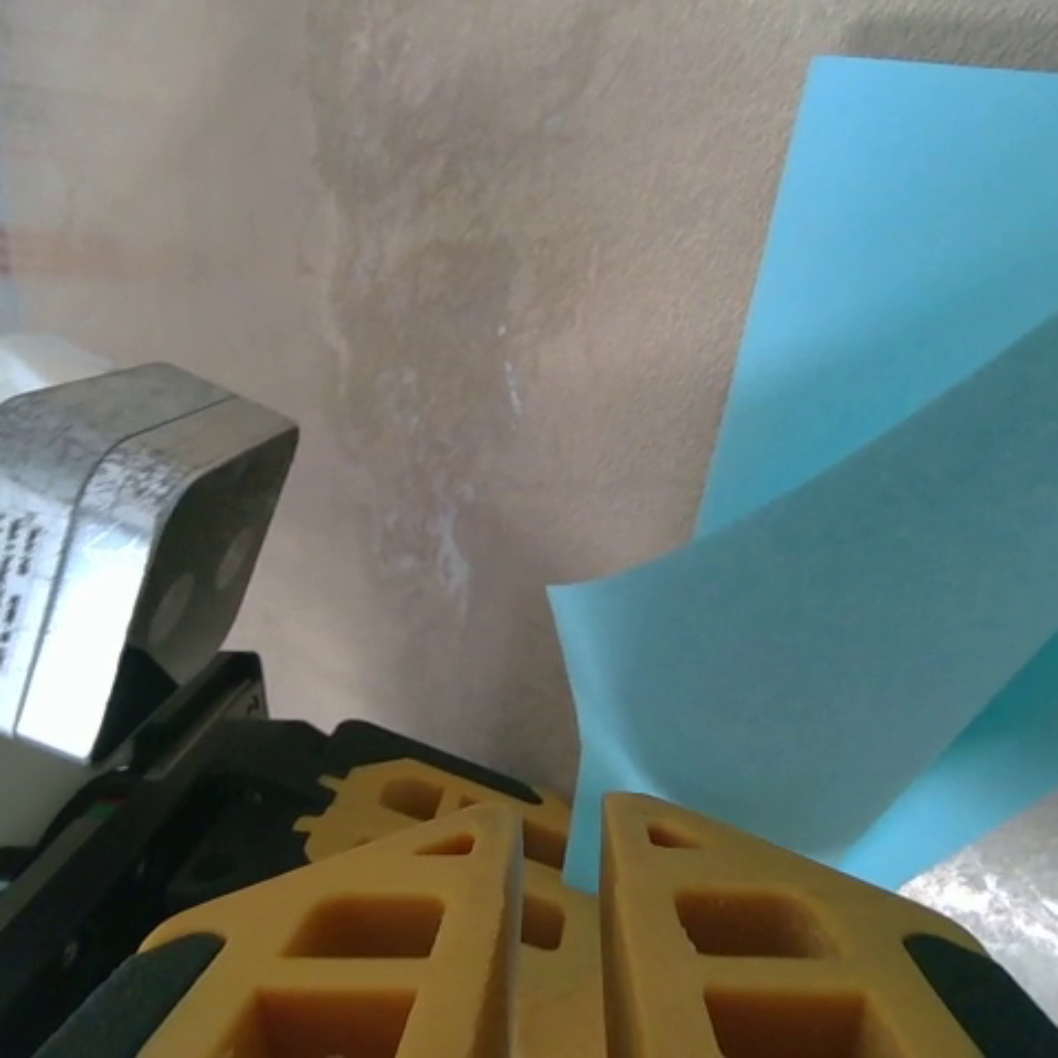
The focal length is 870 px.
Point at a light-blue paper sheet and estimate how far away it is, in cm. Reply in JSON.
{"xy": [977, 555], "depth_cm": 8.7}
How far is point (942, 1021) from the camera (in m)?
0.054
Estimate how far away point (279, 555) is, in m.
0.264
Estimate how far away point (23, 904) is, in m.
0.110
